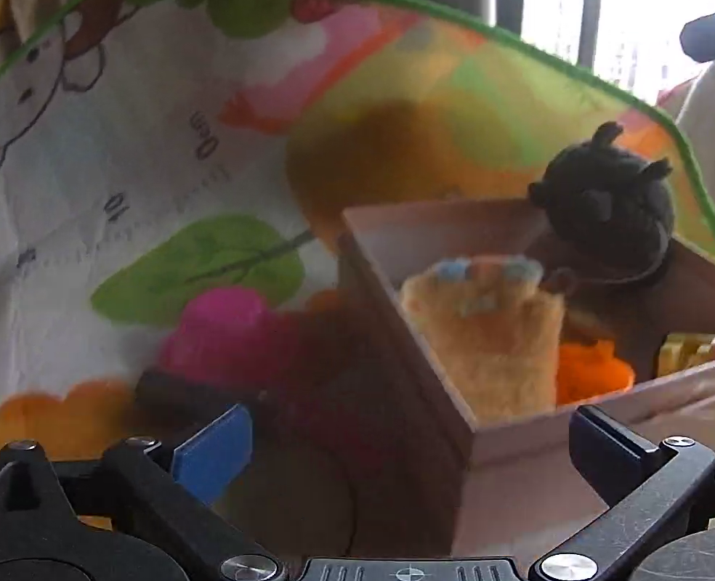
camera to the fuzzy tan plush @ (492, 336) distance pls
approximately 25 cm
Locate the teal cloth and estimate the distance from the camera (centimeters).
not found
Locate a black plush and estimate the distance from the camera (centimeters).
(610, 205), 27 cm
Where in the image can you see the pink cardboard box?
(518, 480)
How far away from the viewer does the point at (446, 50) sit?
approximately 40 cm
